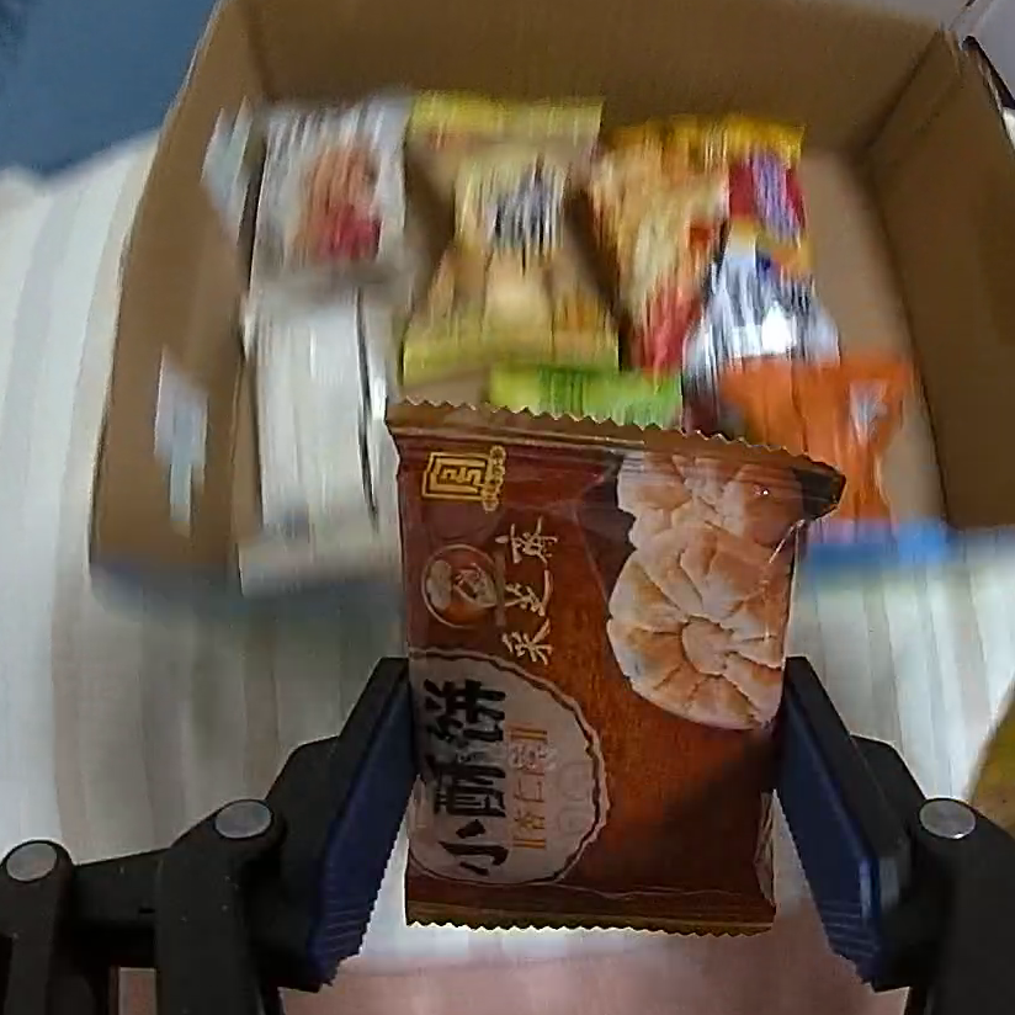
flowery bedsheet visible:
False
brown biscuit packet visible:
True
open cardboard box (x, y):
[585, 20]
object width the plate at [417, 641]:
Not found
